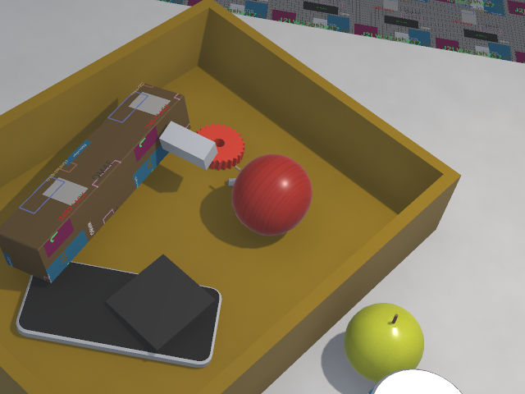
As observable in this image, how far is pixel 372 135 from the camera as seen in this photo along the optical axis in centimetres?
89.6

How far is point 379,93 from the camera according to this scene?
40.53 inches

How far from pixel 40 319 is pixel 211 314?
0.134 meters

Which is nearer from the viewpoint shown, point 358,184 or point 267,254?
point 267,254

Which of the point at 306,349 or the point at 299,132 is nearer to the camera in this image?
the point at 306,349

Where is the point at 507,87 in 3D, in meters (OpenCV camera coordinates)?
(0.260, -0.116, 1.068)

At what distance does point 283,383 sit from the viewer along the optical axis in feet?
2.590

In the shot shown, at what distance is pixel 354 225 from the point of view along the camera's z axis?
2.966ft

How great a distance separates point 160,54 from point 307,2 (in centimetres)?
142.6

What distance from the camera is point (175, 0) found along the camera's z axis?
2.242 meters

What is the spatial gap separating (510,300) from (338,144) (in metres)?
0.209

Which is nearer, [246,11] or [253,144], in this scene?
[253,144]

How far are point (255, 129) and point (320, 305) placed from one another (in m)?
0.257

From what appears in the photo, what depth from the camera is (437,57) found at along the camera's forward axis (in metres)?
1.081

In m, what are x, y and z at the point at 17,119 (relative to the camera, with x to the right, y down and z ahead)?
(-0.201, -0.064, 0.825)

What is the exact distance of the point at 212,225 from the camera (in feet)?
2.878

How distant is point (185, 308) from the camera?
790 mm

